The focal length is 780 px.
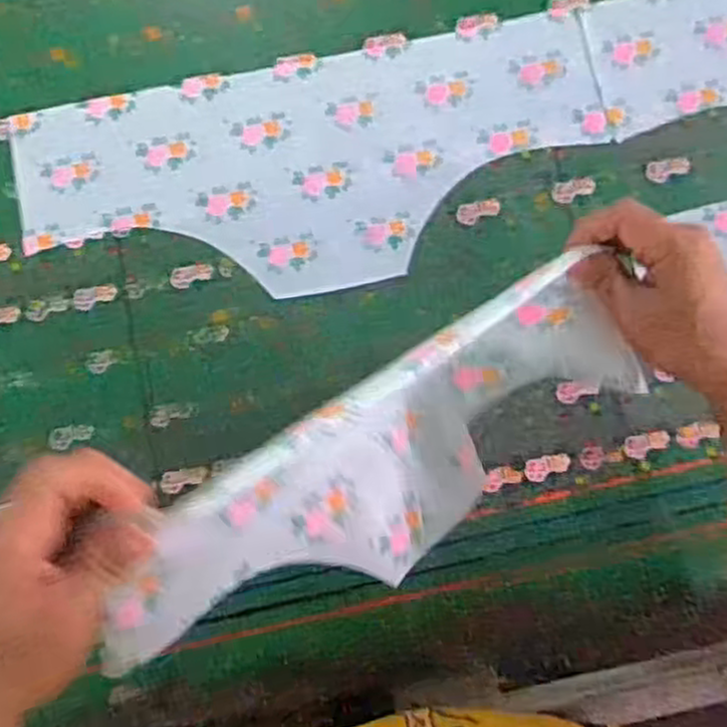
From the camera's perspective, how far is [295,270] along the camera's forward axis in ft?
1.966

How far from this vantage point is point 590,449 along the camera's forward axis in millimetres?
599

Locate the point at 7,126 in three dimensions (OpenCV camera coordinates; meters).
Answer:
(-0.281, -0.188, 0.595)

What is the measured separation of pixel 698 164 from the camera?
63.7 cm

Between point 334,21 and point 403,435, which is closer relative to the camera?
point 403,435

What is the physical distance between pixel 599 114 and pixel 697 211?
4.18 inches

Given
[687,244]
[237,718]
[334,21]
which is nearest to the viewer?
[687,244]

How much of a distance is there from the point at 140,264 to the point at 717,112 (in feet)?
1.515

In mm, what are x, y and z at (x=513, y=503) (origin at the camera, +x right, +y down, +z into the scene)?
(110, 104, 593)

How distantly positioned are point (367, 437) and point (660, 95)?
379mm

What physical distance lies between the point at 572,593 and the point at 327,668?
19.1 centimetres

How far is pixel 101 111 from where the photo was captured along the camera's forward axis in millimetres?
602

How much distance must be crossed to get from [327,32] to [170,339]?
27.7 cm

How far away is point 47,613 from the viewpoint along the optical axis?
1.049 ft

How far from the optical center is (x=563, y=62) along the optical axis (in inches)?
25.19

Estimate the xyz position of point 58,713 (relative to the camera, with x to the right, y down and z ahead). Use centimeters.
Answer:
(-20.8, 23.9, 51.3)

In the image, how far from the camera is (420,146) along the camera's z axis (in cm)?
62.3

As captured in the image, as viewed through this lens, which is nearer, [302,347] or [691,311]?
[691,311]

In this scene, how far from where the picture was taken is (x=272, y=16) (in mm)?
624

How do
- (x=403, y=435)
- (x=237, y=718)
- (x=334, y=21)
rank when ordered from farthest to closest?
(x=334, y=21)
(x=237, y=718)
(x=403, y=435)

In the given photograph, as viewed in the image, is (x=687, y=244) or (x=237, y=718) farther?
(x=237, y=718)

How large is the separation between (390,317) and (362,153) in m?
0.131

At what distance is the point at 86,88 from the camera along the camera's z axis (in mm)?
611
